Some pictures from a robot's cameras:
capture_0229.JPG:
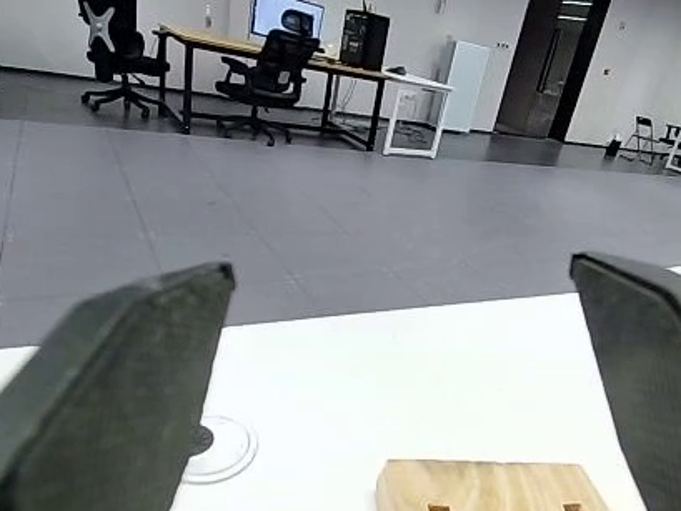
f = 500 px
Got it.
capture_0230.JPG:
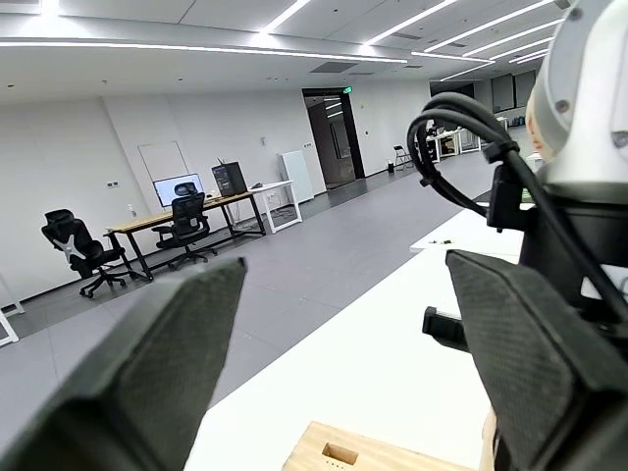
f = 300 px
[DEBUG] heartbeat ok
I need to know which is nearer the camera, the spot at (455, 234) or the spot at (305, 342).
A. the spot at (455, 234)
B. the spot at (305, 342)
B.
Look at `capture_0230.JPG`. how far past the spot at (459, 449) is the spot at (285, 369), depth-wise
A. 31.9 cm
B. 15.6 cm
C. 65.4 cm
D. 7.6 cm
B.
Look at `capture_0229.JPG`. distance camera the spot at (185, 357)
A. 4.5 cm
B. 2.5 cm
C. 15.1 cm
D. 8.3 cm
D.
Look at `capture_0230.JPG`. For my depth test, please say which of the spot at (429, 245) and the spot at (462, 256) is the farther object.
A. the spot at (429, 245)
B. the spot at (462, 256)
A.
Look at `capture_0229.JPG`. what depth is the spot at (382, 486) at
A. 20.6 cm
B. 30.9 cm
B.
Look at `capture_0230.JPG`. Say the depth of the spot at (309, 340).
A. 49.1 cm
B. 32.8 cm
A.
